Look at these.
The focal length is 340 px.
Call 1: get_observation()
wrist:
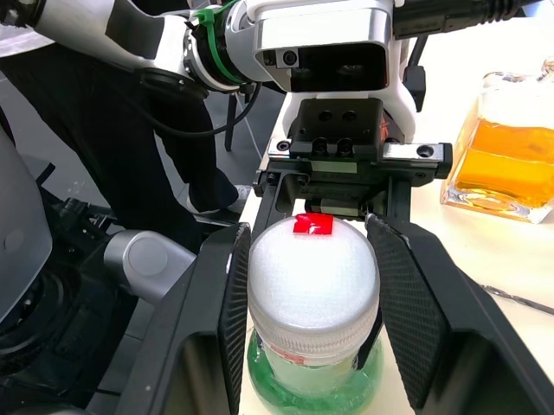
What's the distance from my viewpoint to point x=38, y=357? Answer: About 0.354 metres.
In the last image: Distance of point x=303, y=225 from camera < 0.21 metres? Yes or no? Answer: Yes.
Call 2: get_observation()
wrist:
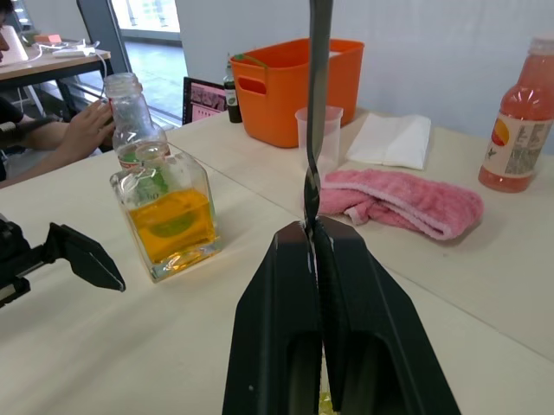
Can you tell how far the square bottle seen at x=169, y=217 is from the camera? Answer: About 0.350 metres.
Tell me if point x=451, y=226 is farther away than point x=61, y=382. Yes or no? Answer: Yes.
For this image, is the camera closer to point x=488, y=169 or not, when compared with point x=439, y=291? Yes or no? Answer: No.
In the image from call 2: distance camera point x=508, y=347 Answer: About 0.285 metres.
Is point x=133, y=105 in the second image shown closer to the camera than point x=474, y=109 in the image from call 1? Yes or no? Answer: No.
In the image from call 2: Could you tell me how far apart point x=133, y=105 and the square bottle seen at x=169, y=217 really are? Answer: About 0.132 metres.
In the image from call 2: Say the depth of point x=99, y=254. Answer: About 0.219 metres.
